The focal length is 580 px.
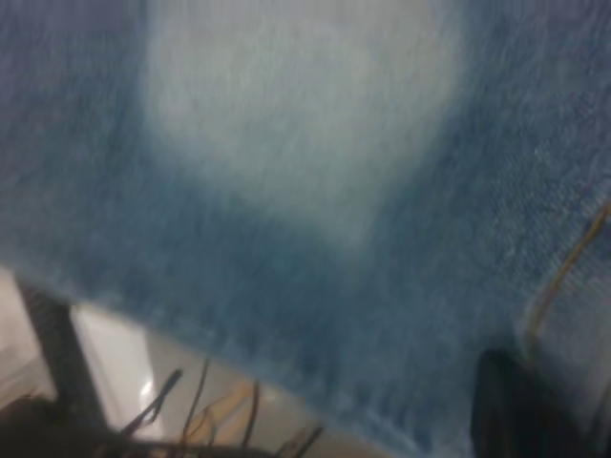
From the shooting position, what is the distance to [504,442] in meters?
0.093

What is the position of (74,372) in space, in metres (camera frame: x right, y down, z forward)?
(-0.465, 0.285, 1.209)

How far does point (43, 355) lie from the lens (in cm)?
122.8

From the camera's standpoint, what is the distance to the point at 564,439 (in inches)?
3.55

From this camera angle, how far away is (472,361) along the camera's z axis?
13.6 centimetres

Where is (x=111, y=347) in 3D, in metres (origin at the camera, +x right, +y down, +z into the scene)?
(-0.363, 0.217, 1.122)

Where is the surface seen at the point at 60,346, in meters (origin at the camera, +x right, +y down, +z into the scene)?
(-0.491, 0.230, 1.199)

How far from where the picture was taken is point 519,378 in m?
0.110

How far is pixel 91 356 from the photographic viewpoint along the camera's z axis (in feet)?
3.827

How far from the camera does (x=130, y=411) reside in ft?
3.770

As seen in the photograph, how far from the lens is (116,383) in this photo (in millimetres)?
1148

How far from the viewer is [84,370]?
1193 mm
